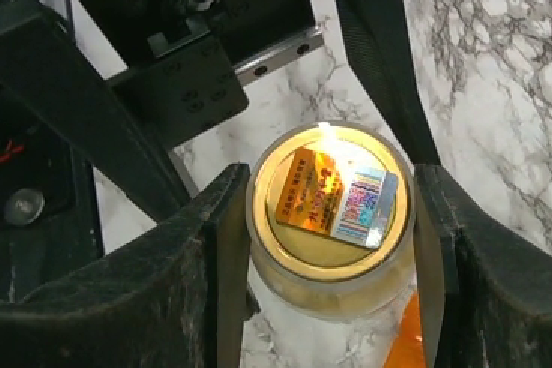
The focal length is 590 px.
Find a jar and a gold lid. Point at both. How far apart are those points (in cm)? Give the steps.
Jar: at (327, 193), depth ≈ 13.5 cm
Gold lid: at (318, 257), depth ≈ 13.0 cm
Difference in the image plane ≈ 1.4 cm
Depth difference = 13.5 - 13.0 = 0.5 cm
Straight-line distance = √(difference in the image plane² + depth difference²) = √(1.4² + 0.5²) = 1.5 cm
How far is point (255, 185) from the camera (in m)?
0.136
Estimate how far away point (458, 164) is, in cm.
43.9
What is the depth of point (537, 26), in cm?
49.5
